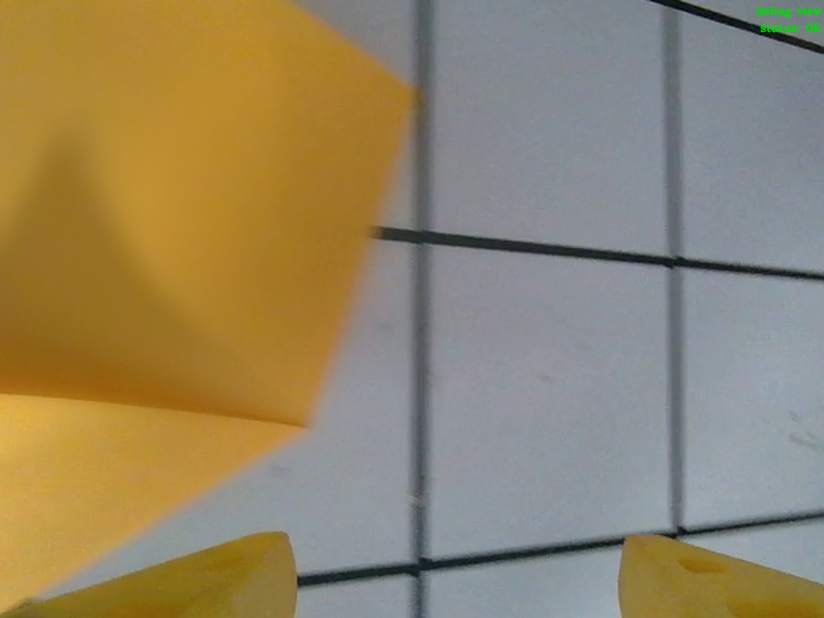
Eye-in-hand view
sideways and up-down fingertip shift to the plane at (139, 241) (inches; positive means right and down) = (-3, -1)
